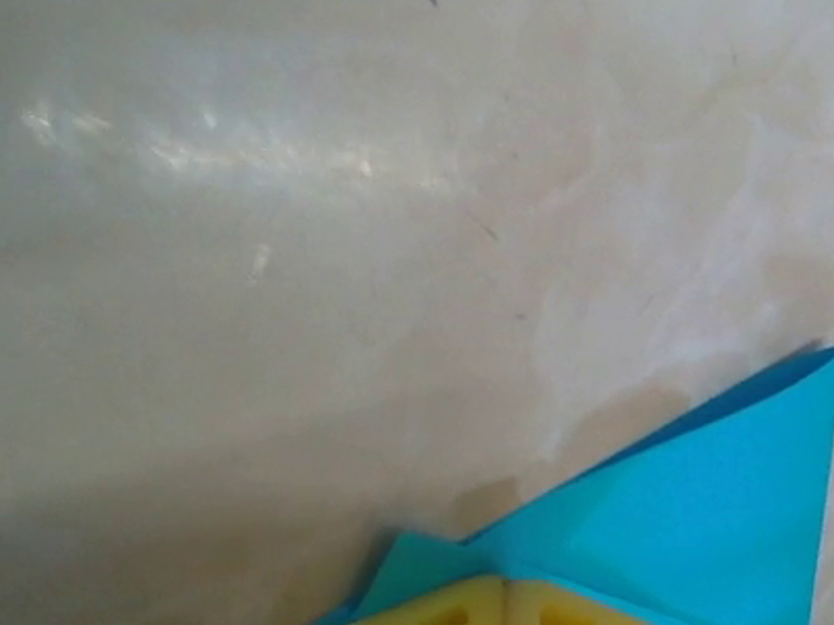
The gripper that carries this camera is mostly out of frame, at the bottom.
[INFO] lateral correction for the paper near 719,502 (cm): right by 3.2
